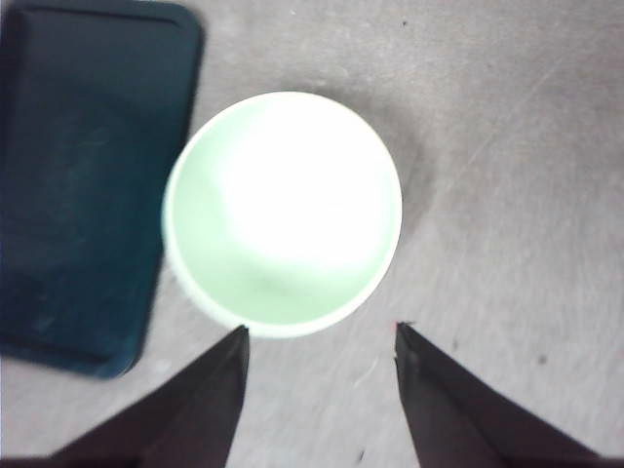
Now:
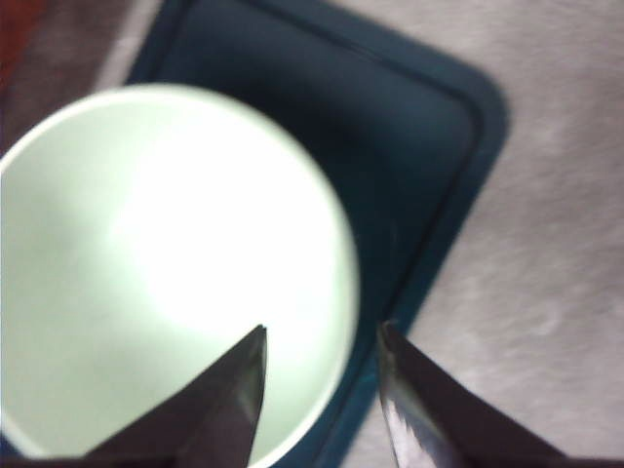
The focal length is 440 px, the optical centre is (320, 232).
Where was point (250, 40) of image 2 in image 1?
[49, 35]
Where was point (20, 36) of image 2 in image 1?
out of view
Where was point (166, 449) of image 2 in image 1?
on the gripper
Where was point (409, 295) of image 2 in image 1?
[171, 143]
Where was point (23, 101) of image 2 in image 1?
out of view
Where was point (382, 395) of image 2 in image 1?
on the gripper
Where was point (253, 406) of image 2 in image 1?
on the gripper
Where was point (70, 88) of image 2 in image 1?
out of view
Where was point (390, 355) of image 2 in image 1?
on the gripper
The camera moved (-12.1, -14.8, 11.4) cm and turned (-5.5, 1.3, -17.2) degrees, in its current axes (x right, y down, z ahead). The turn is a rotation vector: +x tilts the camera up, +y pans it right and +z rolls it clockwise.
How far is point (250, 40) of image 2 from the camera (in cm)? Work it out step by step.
Match in image 1: (49, 35)
Lens distortion: small
With the camera's turn undone = (49, 35) rotated by (5.5, -1.3, 17.2) degrees = (101, -101)
Parallax in x = 101 - 250 = -149 px
Pixels from centre = 101 - 320 = -219 px
Depth = (focal length × move right - pixels from centre × move ahead) / parallax = (440 × (-12.1) - (-219) × 11.4) / (-149) = (-5324 - (-2496.6)) / (-149) = -2827.4 / (-149) = 19.0 cm
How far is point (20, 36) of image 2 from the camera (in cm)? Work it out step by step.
Match in image 1: out of view, so can't triangulate
Estimated depth ≈ 20.1 cm
